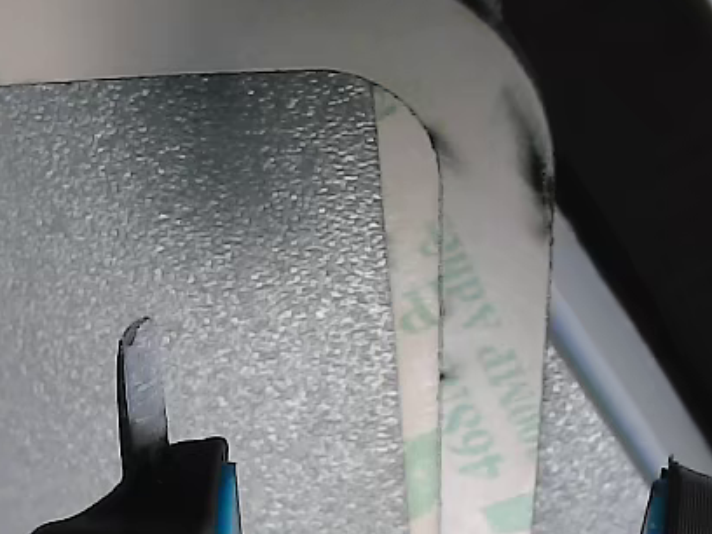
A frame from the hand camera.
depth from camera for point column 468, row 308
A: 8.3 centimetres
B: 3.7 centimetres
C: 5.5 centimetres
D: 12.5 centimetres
D
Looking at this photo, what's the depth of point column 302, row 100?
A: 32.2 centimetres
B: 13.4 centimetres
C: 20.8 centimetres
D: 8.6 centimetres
B
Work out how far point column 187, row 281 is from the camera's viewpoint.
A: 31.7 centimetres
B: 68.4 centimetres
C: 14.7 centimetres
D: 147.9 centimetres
C
